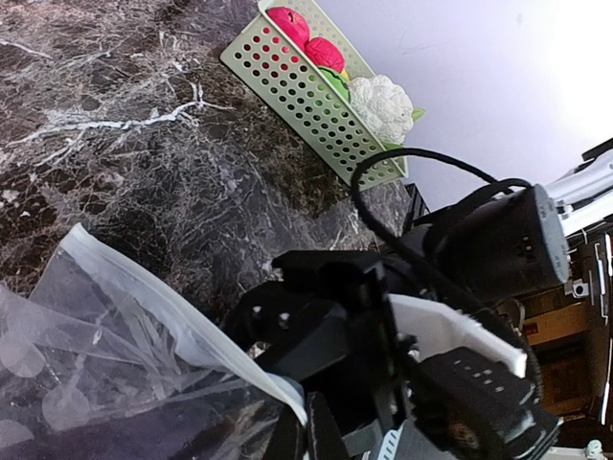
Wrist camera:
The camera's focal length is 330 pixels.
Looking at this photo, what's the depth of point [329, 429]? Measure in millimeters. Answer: 69 millimeters
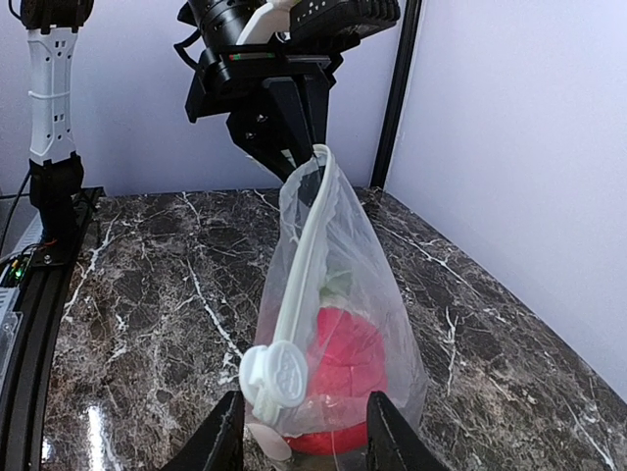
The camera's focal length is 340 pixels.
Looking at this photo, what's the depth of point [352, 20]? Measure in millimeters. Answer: 124 millimeters
